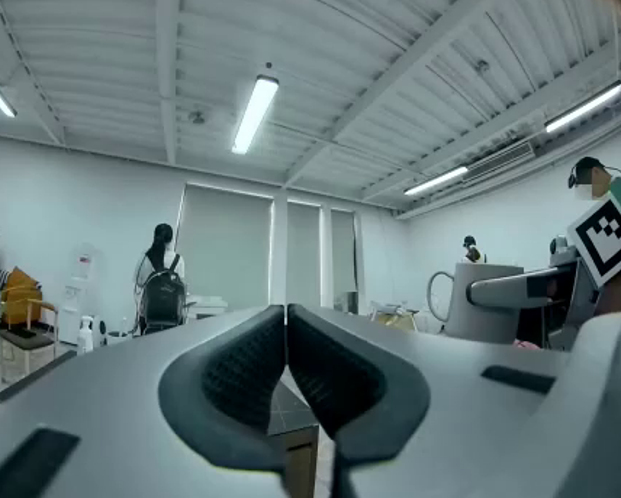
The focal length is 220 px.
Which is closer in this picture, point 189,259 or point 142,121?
point 142,121

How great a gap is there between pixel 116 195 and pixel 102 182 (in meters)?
0.500

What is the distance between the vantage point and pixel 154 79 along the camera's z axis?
210.7 centimetres

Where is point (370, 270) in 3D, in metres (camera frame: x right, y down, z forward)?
(1.852, 0.697, 6.828)

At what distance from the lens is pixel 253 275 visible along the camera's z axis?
213.97 inches

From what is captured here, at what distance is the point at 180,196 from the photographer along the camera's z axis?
4.593 meters

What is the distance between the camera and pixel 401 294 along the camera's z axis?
733.3 cm

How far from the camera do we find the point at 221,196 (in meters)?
5.156

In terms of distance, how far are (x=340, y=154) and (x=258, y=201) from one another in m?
2.470

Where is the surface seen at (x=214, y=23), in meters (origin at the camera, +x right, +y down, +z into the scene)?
(-1.064, -2.504, 1.508)

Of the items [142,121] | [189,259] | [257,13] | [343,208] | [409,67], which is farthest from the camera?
[343,208]

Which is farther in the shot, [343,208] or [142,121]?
[343,208]

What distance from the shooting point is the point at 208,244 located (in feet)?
16.201

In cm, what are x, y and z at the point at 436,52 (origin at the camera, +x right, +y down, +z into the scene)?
(159.5, -221.8, 179.0)

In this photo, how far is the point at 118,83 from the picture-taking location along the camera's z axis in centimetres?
198.0

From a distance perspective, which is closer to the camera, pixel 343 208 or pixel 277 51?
pixel 277 51

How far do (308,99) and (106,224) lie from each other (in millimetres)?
4936

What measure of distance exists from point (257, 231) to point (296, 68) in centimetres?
400.2

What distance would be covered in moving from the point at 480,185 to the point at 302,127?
194.46 inches

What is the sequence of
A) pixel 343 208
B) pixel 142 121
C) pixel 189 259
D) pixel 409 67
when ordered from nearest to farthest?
1. pixel 409 67
2. pixel 142 121
3. pixel 189 259
4. pixel 343 208

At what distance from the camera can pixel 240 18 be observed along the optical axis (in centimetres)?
149.9

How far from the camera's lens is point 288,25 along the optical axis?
5.469 ft

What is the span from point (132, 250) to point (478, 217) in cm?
881.8
